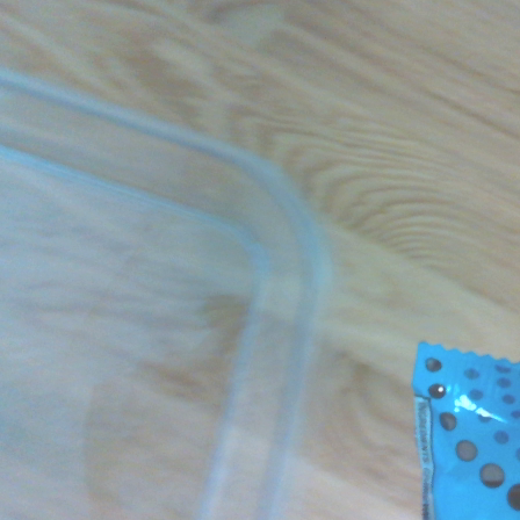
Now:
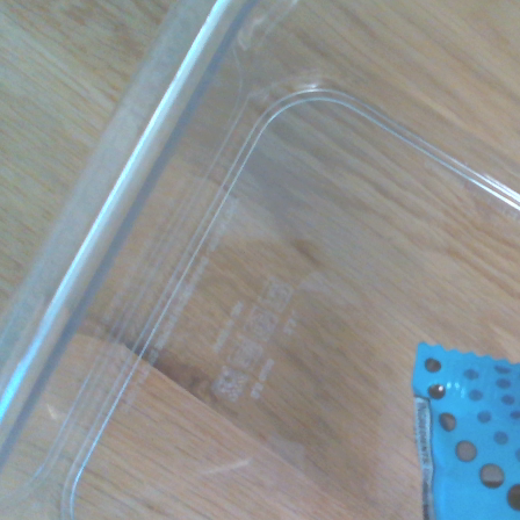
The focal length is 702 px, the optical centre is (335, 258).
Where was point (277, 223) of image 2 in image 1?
out of view
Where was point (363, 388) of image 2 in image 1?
out of view
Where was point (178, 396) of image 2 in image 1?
out of view
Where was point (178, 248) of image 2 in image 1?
out of view
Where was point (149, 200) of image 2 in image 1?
out of view
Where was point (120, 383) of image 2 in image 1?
out of view
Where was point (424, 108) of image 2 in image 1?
out of view
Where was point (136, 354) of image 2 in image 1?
out of view
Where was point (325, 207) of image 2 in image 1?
out of view
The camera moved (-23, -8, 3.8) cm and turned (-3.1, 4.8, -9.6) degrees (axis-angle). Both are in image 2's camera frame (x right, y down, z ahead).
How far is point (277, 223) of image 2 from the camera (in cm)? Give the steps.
Match in image 1: out of view, so can't triangulate
Depth: about 20.5 cm
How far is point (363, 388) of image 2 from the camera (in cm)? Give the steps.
Match in image 1: out of view, so can't triangulate
Depth: about 21.3 cm
